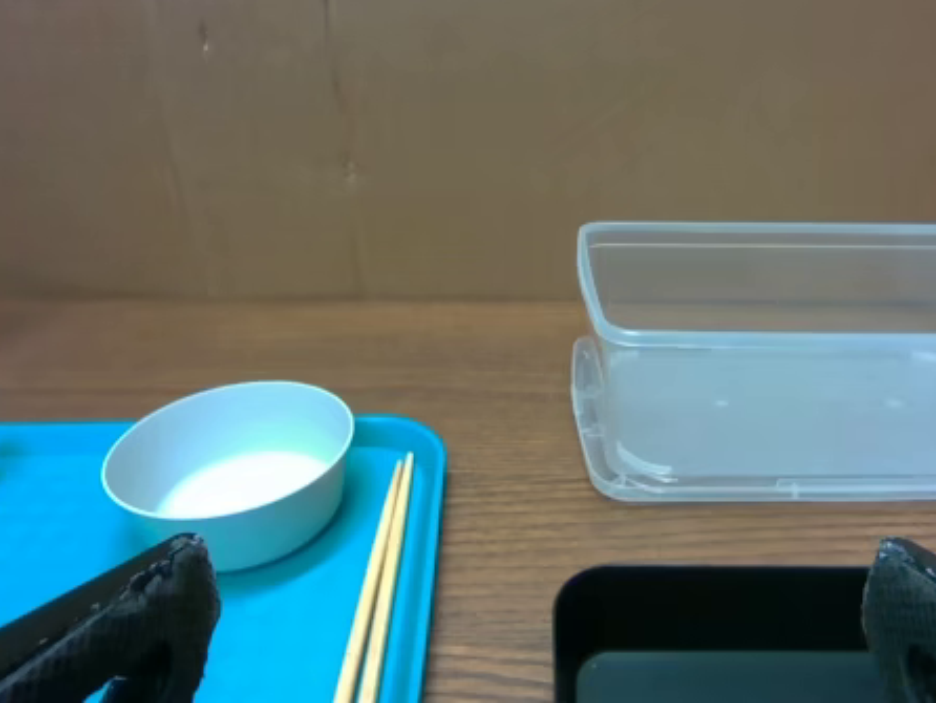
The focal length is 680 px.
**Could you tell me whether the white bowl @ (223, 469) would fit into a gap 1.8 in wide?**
No

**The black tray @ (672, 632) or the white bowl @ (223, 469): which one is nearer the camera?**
The black tray

